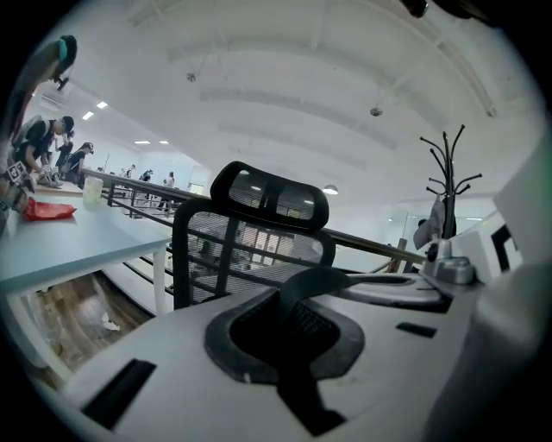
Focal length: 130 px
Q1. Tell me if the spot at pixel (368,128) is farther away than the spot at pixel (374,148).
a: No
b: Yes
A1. a

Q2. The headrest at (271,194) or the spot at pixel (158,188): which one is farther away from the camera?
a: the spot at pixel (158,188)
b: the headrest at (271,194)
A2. a

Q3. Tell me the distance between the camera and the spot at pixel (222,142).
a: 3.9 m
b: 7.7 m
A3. a

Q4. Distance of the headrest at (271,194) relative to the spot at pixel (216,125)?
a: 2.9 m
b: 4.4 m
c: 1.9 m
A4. b

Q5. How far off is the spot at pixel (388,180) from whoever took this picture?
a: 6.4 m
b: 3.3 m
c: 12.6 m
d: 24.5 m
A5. b

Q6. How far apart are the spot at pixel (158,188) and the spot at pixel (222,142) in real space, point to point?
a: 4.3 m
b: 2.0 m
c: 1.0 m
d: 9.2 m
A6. a

